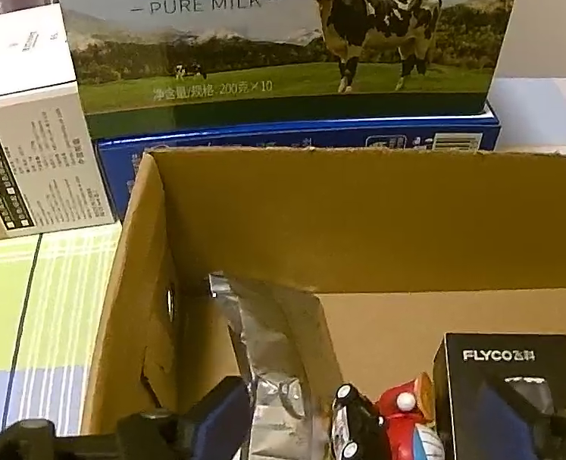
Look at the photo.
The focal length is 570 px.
Tell me the distance from the viewpoint to the black toy car at 361,442. Round it. Use a full sentence.
=> The black toy car at 361,442 appears at a camera distance of 25 cm.
Tell me the distance from the viewpoint to the open cardboard box at 414,233. Round it. Use a full sentence.
=> The open cardboard box at 414,233 appears at a camera distance of 34 cm.
Tell me the distance from the viewpoint to the red figurine at 417,430. Round it. Use a full sentence.
=> The red figurine at 417,430 appears at a camera distance of 27 cm.
Tell me the distance from the viewpoint to the spot at pixel 320,359. Round it. Use a full sentence.
=> The spot at pixel 320,359 appears at a camera distance of 30 cm.
